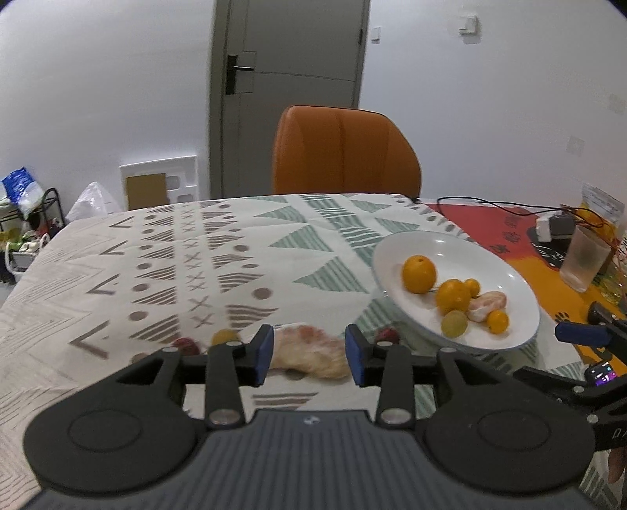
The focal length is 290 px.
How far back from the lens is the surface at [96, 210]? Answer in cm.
120.7
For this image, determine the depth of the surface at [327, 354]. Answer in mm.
224
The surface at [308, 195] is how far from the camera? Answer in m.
0.535
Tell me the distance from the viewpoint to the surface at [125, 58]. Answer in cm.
103.4
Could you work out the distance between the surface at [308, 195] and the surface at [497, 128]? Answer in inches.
31.3
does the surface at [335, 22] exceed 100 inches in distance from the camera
No.
